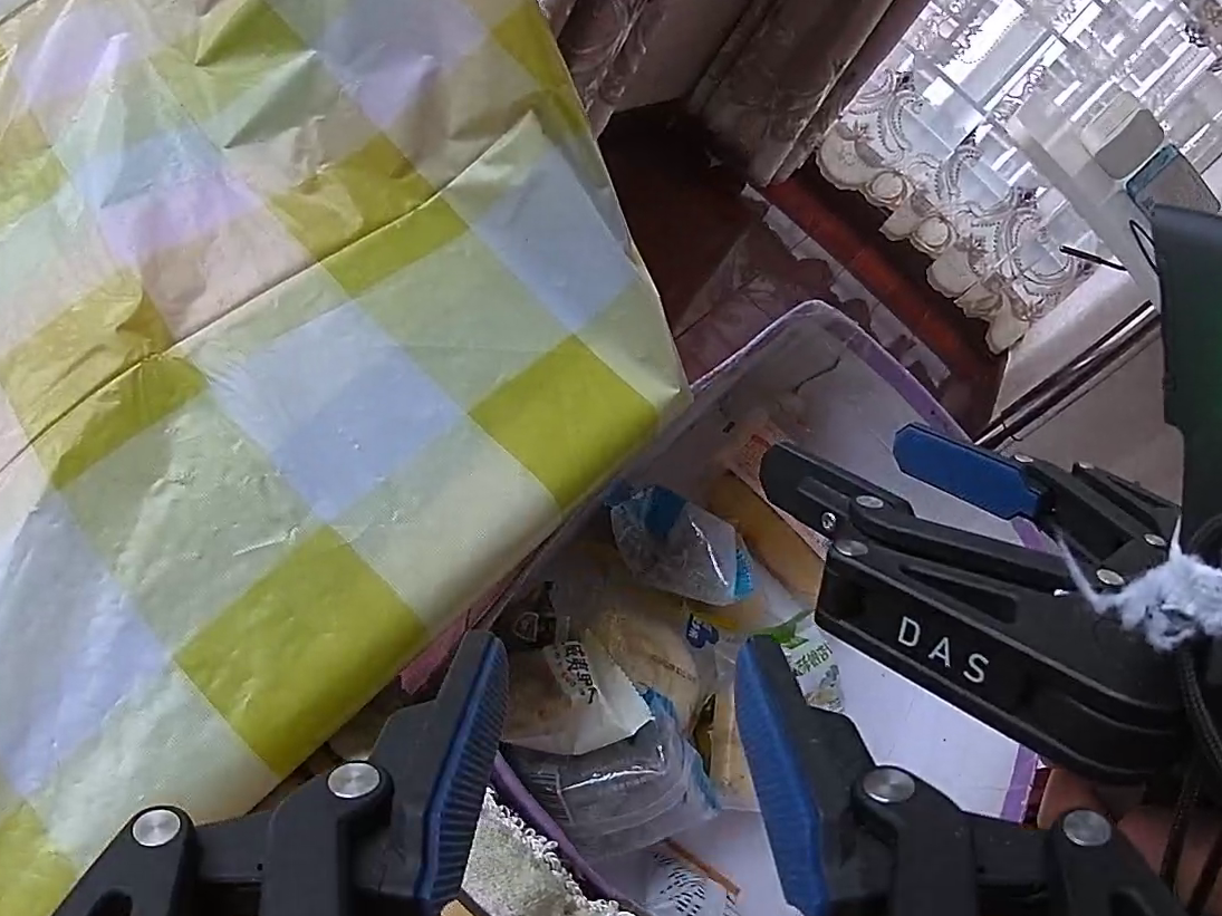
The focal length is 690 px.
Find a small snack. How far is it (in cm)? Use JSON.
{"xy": [674, 547], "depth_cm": 32.5}
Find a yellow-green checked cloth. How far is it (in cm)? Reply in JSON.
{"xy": [196, 299], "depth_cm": 18.2}
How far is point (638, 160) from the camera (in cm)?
157.6
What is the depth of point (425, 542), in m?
0.182
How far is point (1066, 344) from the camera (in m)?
1.238
